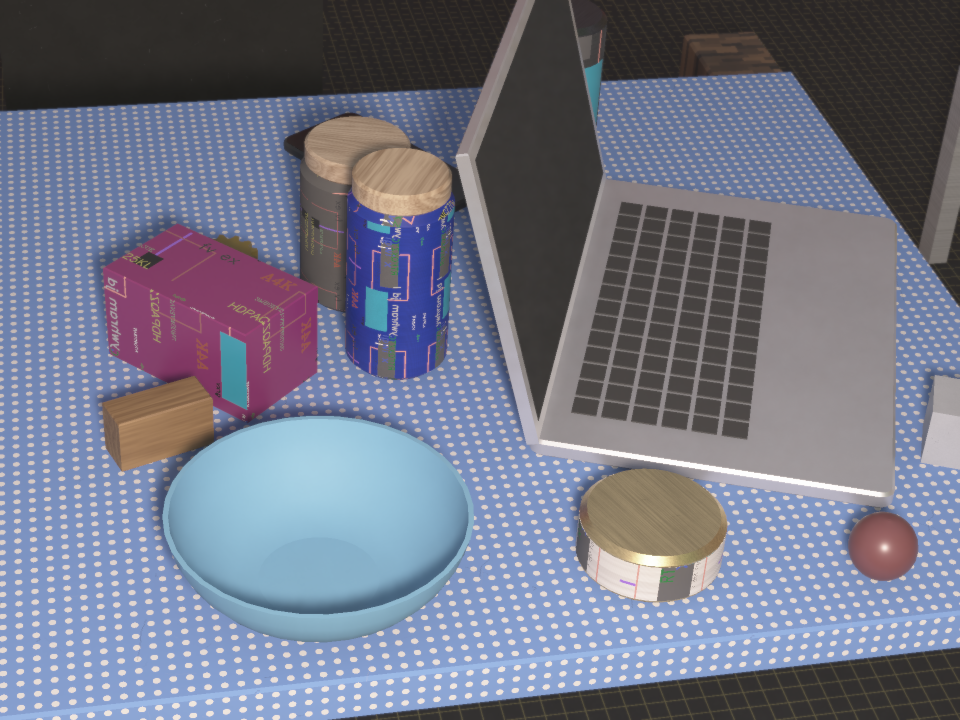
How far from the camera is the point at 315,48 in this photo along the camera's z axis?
2.239 meters

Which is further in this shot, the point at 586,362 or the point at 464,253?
the point at 464,253

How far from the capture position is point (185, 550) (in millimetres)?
1047

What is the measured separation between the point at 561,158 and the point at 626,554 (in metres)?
0.338

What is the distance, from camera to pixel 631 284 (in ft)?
4.327

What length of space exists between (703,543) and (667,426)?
137 mm

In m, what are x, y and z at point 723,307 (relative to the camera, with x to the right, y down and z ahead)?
(0.166, -0.036, 1.302)

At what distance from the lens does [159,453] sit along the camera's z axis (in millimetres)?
1153

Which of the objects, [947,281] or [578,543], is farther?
[947,281]

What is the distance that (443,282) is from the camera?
120.4cm

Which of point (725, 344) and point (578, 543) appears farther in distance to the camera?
point (725, 344)

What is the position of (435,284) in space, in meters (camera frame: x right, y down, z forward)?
(-0.028, -0.047, 1.197)

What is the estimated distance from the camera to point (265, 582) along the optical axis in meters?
1.069

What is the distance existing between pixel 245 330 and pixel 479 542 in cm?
19.3

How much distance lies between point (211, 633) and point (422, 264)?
0.275m

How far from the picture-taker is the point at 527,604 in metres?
1.072

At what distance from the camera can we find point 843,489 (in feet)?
3.782
